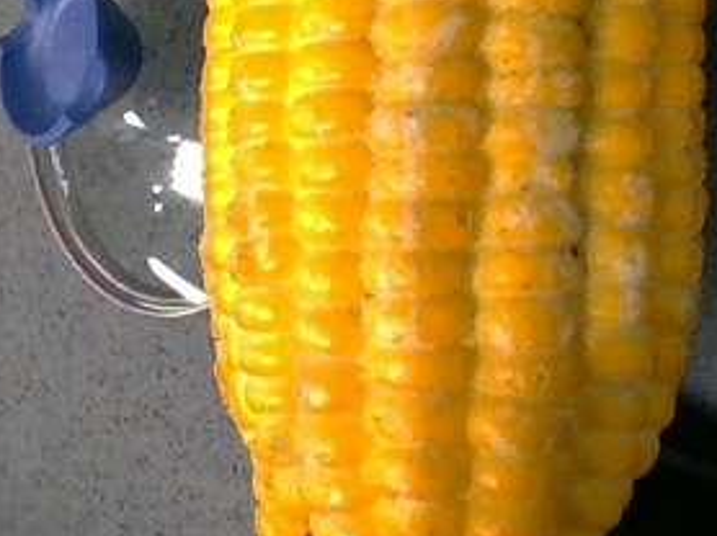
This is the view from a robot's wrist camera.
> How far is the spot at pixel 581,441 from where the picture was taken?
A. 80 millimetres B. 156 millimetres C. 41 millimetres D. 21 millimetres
A.
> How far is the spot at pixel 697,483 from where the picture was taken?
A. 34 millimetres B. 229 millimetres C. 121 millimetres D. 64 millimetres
B.
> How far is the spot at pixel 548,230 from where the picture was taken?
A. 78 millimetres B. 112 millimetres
A.
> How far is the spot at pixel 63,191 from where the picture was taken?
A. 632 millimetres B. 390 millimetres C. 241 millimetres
B.
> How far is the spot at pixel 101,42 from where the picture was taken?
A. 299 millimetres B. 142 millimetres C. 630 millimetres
A.
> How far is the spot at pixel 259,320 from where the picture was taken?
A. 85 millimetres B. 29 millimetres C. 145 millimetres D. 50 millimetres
A.
